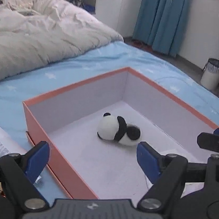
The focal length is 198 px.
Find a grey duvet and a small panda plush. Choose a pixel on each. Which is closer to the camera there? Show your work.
Grey duvet: pixel (10, 45), depth ≈ 59.4 cm
Small panda plush: pixel (118, 130), depth ≈ 44.5 cm
Comparison: 44.5 < 59.4
Closer to the camera: small panda plush
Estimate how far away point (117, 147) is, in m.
0.453
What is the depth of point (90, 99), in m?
0.501
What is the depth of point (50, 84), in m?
0.613
